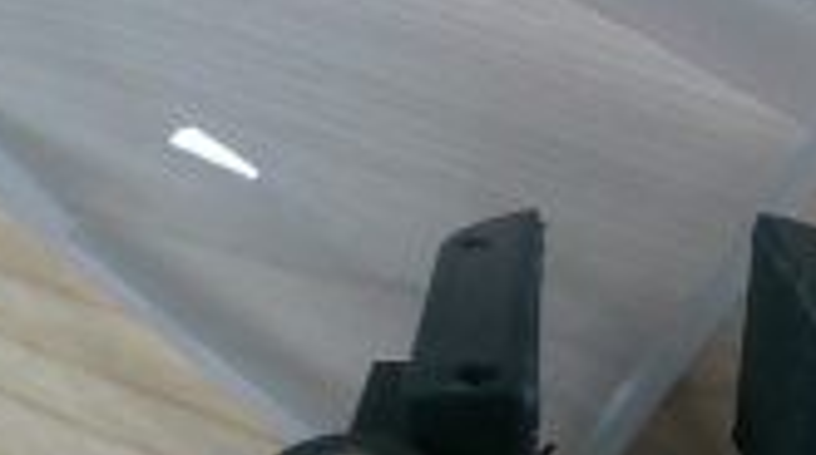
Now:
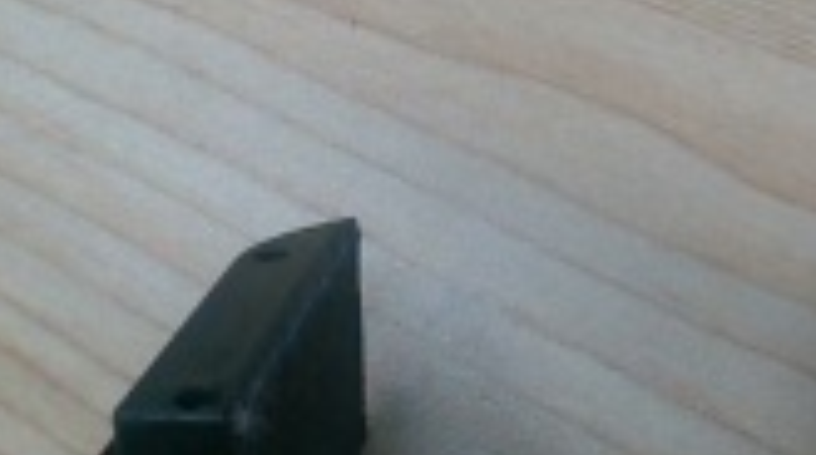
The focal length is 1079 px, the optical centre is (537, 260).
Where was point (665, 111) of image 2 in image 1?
out of view
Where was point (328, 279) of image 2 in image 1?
on the gripper
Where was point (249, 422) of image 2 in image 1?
on the gripper
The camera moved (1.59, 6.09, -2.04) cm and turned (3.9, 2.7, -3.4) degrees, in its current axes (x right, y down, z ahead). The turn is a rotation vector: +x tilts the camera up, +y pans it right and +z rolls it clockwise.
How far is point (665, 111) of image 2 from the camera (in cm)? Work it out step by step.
In image 1: out of view, so can't triangulate
Estimated depth ≈ 12.8 cm
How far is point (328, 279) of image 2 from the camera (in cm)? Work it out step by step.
In image 1: it moves with the camera, so can't triangulate
Estimated depth ≈ 8.2 cm
